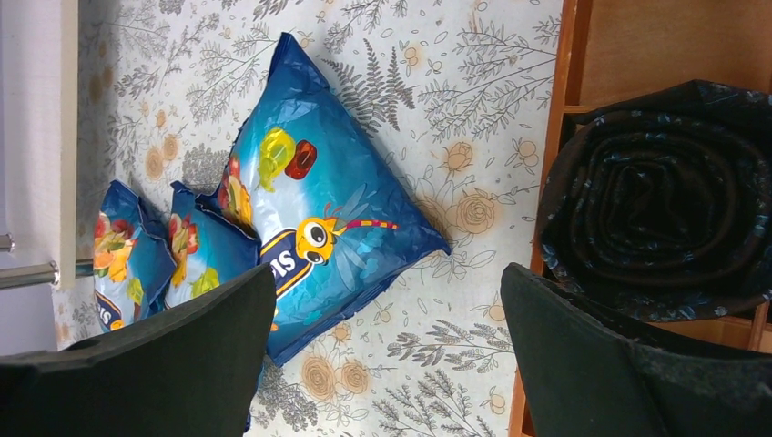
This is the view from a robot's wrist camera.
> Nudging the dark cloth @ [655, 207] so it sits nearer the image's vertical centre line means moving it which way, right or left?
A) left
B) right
A) left
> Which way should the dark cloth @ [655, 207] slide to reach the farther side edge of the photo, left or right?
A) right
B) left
B) left
